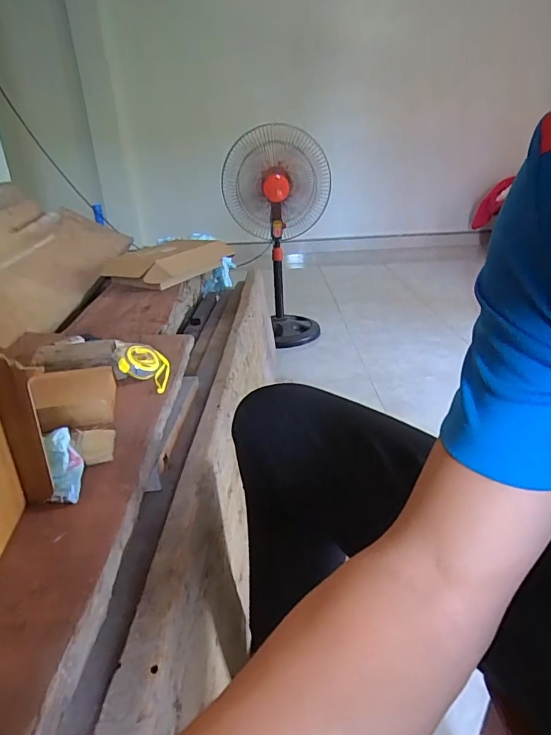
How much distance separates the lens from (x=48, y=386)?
24.84 inches

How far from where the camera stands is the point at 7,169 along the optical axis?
1.760 meters

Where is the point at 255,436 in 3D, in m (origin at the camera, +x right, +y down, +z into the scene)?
(-0.024, 0.083, 0.530)

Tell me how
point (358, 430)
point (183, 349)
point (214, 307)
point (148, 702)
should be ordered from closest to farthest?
point (148, 702), point (358, 430), point (183, 349), point (214, 307)

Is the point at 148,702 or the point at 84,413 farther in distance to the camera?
the point at 84,413

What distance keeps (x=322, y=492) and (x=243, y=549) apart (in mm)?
298

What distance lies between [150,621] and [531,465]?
0.372m

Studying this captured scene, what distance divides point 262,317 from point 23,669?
43.25 inches

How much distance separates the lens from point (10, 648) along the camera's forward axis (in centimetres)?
33.7

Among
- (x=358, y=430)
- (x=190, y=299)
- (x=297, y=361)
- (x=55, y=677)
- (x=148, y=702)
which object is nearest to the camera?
(x=55, y=677)

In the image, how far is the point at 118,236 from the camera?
166.8 cm

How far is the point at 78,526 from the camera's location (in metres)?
0.451

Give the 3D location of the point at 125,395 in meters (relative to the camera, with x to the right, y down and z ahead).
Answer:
(-0.231, 0.043, 0.685)

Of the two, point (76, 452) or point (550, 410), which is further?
point (76, 452)

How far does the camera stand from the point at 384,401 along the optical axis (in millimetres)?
1483

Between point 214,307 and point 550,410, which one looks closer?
point 550,410

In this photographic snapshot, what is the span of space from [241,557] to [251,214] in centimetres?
128.2

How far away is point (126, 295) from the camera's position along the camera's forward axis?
1229 mm

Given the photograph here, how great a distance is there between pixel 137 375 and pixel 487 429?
58.6cm

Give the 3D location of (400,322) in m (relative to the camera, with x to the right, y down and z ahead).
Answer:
(0.605, -0.216, 2.152)

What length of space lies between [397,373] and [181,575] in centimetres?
134.5

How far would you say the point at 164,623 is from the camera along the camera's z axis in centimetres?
42.3

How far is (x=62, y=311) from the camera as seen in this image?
112.1 centimetres
